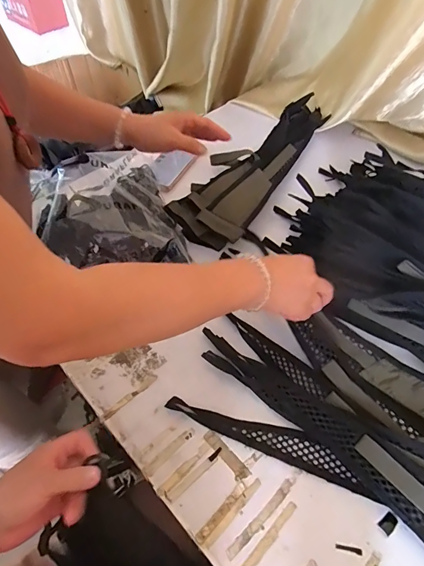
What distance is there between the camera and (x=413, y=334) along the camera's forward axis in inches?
19.79

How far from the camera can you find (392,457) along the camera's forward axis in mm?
420

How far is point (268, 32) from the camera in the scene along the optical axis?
940mm

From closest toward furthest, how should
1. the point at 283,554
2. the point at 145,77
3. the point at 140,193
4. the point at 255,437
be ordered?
the point at 283,554, the point at 255,437, the point at 140,193, the point at 145,77

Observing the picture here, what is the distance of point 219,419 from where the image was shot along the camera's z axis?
0.475m

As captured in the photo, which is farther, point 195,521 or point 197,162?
point 197,162

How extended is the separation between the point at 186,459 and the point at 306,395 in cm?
16.7

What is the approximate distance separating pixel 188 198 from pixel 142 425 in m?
0.373

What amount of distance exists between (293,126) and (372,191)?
12.74 inches

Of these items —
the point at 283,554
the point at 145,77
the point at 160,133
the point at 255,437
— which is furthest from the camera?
the point at 145,77

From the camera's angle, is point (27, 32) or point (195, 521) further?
point (27, 32)

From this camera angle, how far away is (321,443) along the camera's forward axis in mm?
452

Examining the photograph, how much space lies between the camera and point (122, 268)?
0.988 feet

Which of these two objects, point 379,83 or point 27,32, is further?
point 27,32

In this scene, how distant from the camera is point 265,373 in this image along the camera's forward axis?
0.484 metres

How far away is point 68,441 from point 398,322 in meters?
0.436

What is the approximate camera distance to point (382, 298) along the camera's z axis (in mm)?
510

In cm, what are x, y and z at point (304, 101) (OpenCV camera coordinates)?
(21.5, -42.0, 87.1)

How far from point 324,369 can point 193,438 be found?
0.190 metres

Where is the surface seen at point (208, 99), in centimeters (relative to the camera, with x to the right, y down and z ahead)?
(-0.9, -50.8, 104.0)

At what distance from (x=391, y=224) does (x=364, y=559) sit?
405 mm

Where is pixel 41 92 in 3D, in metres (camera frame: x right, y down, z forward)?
(-0.268, -0.300, 0.593)

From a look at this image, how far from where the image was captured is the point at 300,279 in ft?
1.457
